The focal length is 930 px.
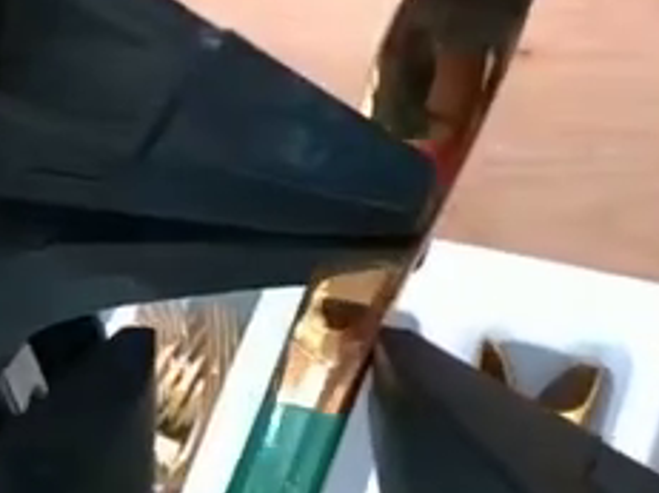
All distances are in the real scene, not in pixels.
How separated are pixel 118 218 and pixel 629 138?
0.197m

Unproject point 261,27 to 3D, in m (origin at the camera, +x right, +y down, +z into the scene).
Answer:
(-0.028, -0.087, 0.362)

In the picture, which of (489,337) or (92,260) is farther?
(489,337)

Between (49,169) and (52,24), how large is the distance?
0.026 meters

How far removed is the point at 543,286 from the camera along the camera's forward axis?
0.817ft

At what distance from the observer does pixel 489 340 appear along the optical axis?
0.928ft

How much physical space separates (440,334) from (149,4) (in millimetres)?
179

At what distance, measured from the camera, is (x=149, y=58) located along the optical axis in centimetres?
12.3

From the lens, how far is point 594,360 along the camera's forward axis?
0.868 feet

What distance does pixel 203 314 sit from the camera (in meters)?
0.321

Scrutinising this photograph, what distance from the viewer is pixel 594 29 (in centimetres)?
29.3

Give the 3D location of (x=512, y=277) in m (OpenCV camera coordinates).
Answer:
(0.046, 0.008, 0.252)

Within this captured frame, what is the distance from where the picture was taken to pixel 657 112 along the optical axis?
279 mm

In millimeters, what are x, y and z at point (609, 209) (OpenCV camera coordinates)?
(79, -11, 280)

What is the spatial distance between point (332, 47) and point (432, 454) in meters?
0.269

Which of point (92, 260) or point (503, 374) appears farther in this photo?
point (503, 374)

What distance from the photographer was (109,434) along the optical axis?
73mm

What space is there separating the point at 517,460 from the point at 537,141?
23.0cm

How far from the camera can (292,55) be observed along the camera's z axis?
1.152 feet

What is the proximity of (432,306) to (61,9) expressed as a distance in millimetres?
181
